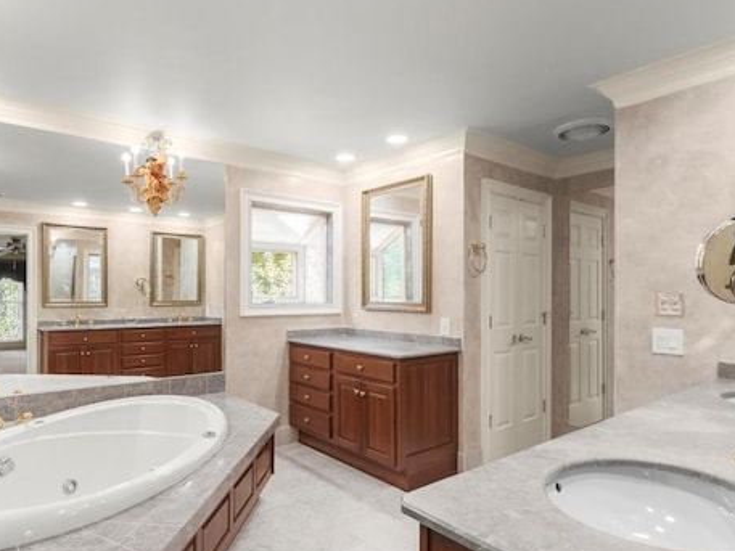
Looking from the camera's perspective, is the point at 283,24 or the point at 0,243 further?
the point at 0,243

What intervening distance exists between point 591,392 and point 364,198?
2.77 metres

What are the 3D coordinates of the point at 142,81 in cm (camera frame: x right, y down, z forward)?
(-119, -102, 230)

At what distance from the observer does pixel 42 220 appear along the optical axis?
2.52 metres

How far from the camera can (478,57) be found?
2268 mm

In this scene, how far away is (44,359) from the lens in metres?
2.41

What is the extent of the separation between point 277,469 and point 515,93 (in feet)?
9.46

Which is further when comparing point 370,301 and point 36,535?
point 370,301

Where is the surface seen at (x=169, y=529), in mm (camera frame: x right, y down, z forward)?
(-610, 782, 1273)

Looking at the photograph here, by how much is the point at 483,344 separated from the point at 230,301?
1.92 m

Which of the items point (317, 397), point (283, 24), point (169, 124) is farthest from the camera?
point (317, 397)

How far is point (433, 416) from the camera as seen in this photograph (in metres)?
3.08

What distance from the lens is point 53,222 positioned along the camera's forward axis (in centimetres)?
255

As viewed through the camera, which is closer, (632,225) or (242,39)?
(242,39)

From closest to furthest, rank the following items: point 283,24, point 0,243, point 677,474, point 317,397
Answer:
point 677,474, point 283,24, point 0,243, point 317,397

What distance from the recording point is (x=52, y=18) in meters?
1.76

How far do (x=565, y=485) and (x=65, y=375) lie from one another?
2671mm

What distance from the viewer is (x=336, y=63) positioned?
224 cm

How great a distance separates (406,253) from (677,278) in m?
1.78

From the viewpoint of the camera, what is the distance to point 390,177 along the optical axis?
380cm

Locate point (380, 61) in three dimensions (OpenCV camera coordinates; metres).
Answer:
(0.05, -1.04, 2.25)

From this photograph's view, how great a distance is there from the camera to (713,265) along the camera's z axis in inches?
51.7

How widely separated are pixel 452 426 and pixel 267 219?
2.17 meters
